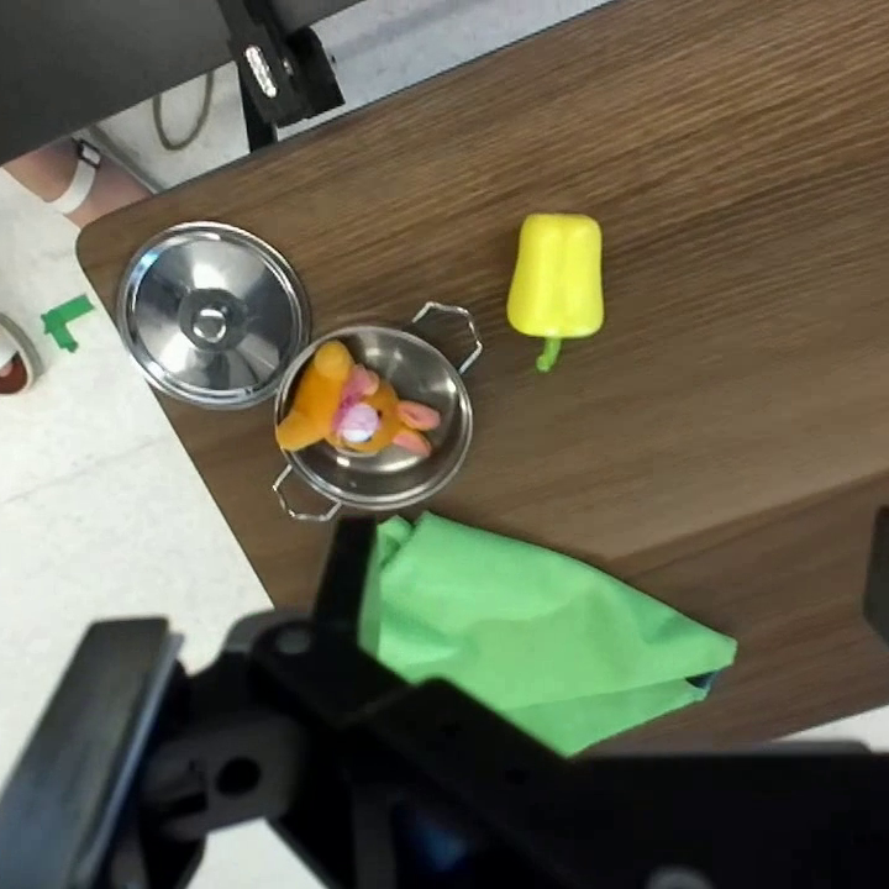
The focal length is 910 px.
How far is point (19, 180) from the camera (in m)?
1.03
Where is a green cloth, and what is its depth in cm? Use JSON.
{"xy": [494, 615], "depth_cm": 52.7}
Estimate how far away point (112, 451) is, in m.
1.28
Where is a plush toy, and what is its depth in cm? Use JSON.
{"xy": [346, 409], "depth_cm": 44.2}
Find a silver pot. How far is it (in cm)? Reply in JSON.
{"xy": [379, 483], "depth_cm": 49.8}
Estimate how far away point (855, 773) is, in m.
0.09
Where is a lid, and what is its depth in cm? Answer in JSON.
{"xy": [214, 313], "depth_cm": 46.5}
